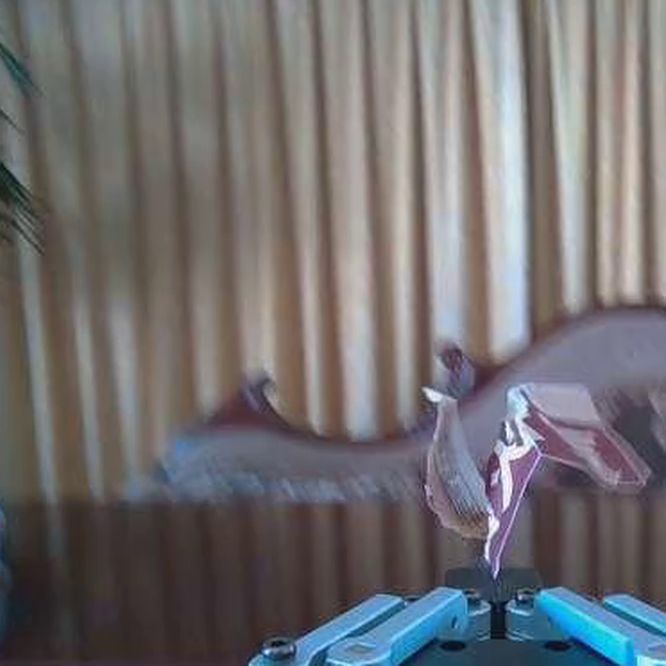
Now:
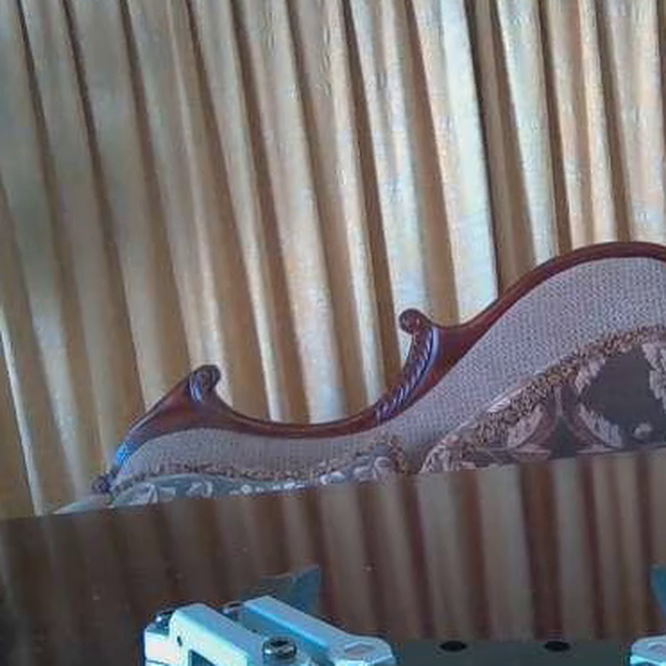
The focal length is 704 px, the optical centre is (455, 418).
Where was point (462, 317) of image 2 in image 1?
[495, 353]
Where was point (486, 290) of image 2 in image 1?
[517, 330]
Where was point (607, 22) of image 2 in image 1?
[652, 96]
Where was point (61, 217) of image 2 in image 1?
[143, 228]
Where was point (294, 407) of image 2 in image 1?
[335, 419]
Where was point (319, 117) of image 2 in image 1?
[382, 159]
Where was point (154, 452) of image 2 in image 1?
[209, 450]
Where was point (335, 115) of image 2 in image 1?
[397, 159]
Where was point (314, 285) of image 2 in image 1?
[362, 309]
